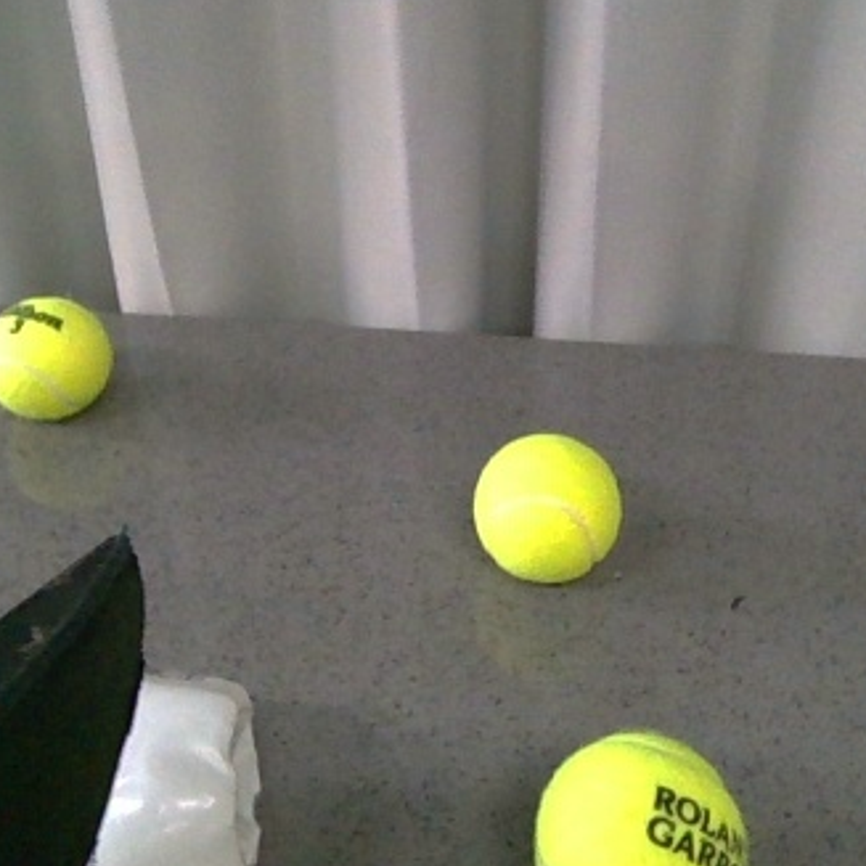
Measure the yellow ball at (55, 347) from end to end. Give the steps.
Physical size ≈ 6.8 cm
Edge pixels: (0, 403), (90, 313)
Apparent size = sqrt((90 - 0)^2 + (403 - 313)^2) = 127 px
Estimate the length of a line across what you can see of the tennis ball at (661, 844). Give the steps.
Physical size ≈ 6.4 cm
Edge pixels: (536, 844), (745, 844)
Apparent size = 745 - 536 = 209 px
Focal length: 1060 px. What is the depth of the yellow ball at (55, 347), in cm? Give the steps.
Depth = focal length * physical size / apparent size = 1060 * 6.8 / 127 = 56.8 cm
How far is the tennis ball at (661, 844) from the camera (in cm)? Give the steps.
Depth = focal length * physical size / apparent size = 1060 * 6.4 / 209 = 32.5 cm
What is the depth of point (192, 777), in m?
0.333
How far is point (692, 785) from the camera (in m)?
0.323
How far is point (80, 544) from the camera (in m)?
0.516
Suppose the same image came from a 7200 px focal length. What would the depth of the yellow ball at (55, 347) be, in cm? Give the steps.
Depth = focal length * physical size / apparent size = 7200 * 6.8 / 127 = 385.5 cm
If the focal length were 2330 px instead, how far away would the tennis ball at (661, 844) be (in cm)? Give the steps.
Depth = focal length * physical size / apparent size = 2330 * 6.4 / 209 = 71.3 cm
